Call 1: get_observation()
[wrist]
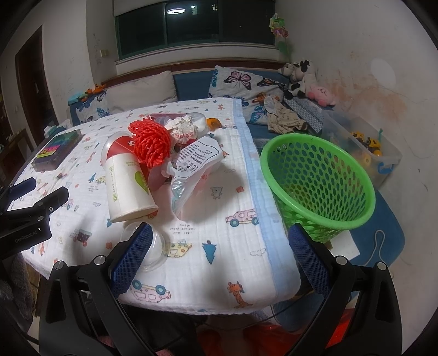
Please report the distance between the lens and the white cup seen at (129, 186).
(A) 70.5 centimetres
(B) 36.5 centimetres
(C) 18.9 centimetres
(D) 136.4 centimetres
(C) 18.9 centimetres
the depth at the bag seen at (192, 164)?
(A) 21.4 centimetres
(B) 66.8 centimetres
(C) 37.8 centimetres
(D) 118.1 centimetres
(A) 21.4 centimetres
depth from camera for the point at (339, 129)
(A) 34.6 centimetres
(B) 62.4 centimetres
(B) 62.4 centimetres
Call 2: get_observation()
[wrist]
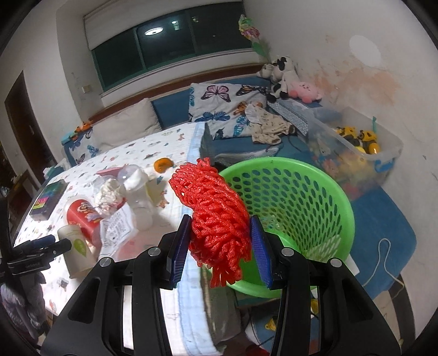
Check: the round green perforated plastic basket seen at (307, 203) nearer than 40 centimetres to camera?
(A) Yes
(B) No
(A) Yes
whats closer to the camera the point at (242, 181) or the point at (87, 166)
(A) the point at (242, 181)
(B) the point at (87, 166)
(A) the point at (242, 181)
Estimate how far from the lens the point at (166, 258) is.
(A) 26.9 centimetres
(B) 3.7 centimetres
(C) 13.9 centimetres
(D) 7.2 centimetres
(D) 7.2 centimetres
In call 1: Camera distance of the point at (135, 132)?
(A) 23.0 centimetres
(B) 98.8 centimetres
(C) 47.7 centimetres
(A) 23.0 centimetres
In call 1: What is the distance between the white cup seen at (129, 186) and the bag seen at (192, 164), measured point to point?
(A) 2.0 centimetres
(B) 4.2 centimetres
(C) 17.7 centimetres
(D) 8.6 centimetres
(D) 8.6 centimetres
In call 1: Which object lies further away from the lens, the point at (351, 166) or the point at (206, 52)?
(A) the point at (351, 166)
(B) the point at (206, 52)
(B) the point at (206, 52)
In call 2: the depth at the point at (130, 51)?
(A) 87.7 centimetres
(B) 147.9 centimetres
(B) 147.9 centimetres
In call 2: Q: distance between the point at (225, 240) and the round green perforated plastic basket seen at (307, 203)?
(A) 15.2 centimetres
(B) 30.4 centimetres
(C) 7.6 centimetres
(B) 30.4 centimetres
